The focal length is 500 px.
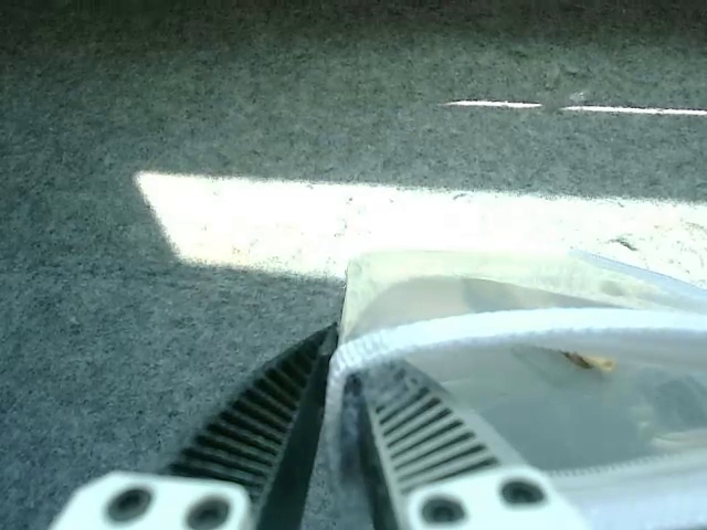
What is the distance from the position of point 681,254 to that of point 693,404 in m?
0.092

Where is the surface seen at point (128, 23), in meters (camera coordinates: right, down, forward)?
(-0.166, -0.181, 0.372)

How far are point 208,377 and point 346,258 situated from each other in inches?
4.05

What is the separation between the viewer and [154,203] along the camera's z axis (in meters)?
0.316

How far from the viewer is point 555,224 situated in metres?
0.305

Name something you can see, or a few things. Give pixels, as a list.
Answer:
- clear pouch [519, 364]

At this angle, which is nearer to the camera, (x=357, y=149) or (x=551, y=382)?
(x=551, y=382)

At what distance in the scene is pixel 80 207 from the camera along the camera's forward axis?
1.038 feet

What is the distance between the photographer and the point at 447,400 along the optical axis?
0.104 meters

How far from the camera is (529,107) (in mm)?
336

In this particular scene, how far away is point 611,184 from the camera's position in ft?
1.029

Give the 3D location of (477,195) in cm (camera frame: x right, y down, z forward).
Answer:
(7.9, -4.4, 31.3)

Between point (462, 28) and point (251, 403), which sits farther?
point (462, 28)

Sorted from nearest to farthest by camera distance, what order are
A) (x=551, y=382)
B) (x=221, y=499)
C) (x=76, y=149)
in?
(x=221, y=499), (x=551, y=382), (x=76, y=149)

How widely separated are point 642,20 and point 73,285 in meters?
0.426

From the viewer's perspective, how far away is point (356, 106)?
340 mm

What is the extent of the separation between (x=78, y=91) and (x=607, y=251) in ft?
1.195

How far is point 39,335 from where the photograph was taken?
287mm
